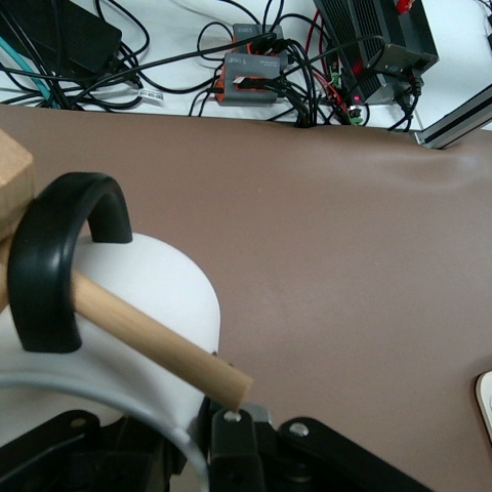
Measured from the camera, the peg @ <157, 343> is 10.0 cm away.
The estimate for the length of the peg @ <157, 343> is 5.2 cm.
